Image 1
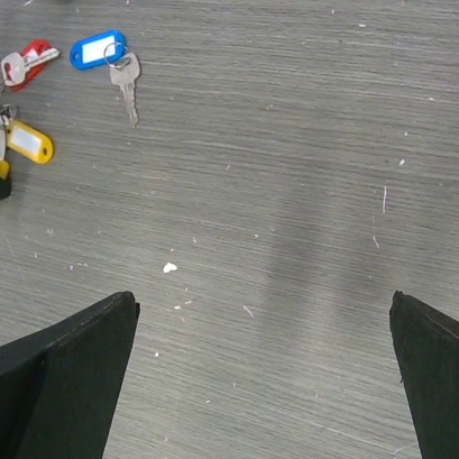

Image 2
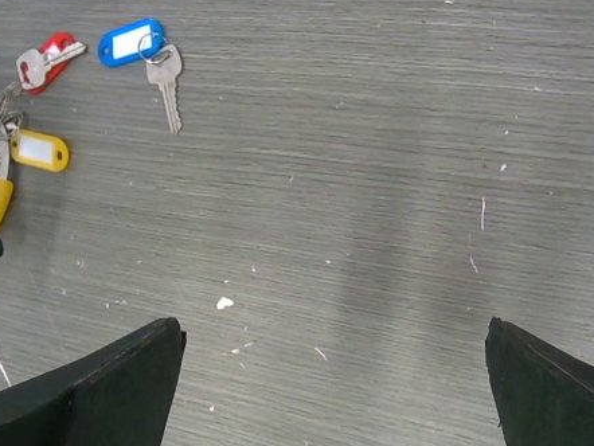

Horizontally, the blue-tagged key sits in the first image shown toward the left.
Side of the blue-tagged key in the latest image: left.
